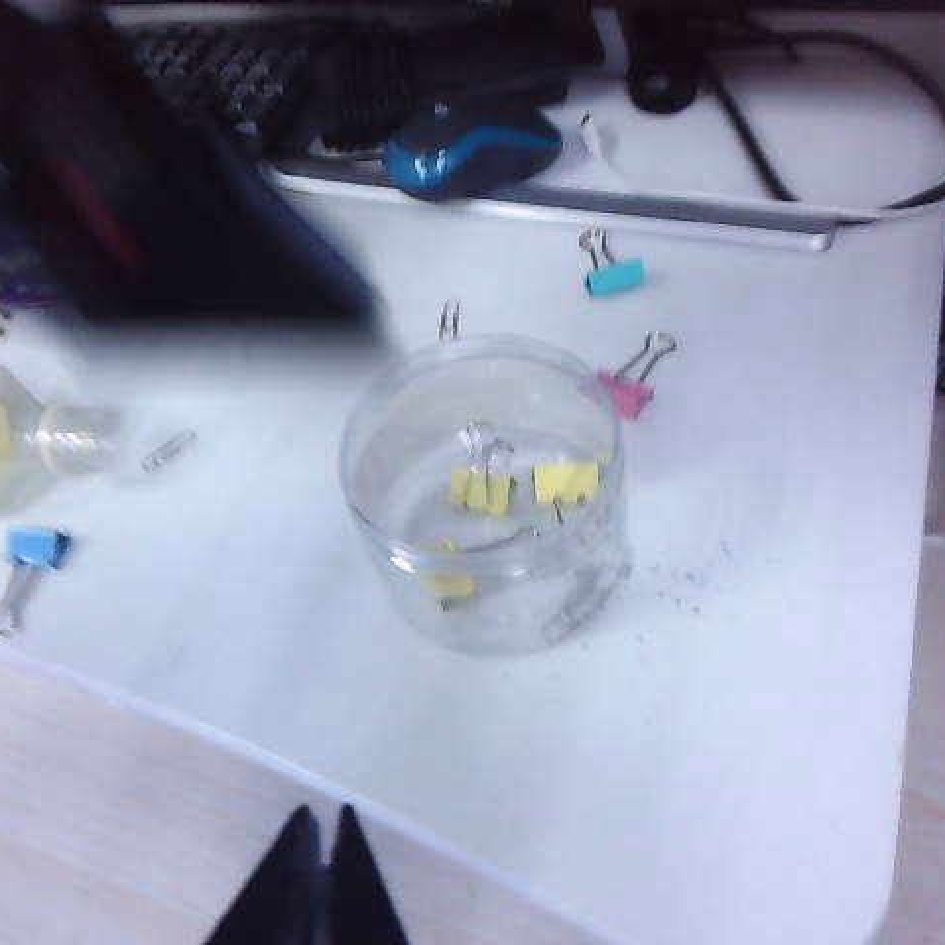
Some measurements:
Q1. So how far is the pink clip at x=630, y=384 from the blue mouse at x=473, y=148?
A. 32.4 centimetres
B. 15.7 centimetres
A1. B

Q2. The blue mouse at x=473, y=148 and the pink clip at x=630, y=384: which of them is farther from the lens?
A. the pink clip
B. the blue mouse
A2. B

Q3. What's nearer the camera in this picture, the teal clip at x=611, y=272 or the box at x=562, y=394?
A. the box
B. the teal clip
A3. A

